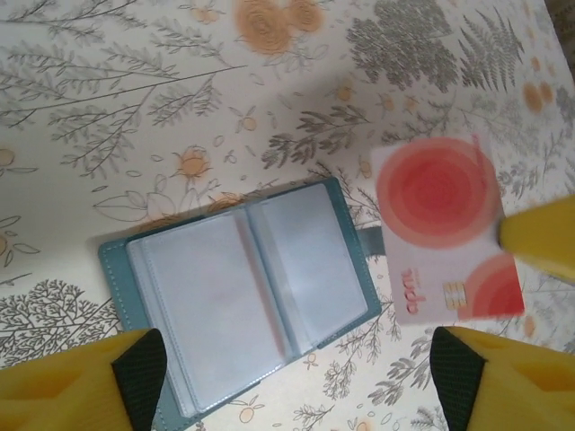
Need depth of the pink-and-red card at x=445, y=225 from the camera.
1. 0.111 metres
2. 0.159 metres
2
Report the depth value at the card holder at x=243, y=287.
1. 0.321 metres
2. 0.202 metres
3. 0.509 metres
2
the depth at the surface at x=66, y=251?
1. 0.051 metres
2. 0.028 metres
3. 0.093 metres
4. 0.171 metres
4
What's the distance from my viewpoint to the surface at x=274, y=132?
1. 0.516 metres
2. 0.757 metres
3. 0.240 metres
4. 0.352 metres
3
